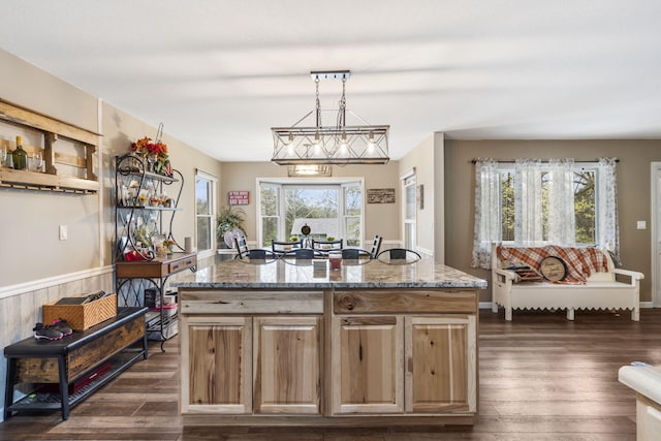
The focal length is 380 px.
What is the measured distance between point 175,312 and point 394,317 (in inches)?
115

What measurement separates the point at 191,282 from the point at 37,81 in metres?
1.91

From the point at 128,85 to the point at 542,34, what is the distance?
3025 mm

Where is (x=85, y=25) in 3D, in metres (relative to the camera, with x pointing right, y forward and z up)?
(-1.38, 2.16, 1.10)

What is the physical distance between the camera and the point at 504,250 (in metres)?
5.20

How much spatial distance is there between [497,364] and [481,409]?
0.87 metres

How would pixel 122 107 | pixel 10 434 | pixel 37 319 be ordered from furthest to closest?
pixel 122 107 → pixel 37 319 → pixel 10 434

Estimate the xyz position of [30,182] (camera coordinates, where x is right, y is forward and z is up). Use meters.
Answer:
(-1.98, 2.54, 0.25)

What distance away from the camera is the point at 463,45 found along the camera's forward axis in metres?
2.45

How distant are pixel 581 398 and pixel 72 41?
4.10 m

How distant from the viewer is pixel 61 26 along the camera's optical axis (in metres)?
2.17

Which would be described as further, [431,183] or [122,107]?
[431,183]

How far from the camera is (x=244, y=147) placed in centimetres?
574

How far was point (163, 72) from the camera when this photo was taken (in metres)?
2.87

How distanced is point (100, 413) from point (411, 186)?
17.1 ft

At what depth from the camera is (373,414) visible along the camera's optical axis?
2291 millimetres

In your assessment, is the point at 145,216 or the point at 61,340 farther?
the point at 145,216

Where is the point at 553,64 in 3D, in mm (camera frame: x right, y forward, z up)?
(1596, 2760, 1118)

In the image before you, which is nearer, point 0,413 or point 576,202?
point 0,413

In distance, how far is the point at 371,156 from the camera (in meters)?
3.23

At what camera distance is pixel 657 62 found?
273cm

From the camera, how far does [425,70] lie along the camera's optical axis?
284 centimetres

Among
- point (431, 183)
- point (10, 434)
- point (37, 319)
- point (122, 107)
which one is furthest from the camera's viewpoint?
point (431, 183)
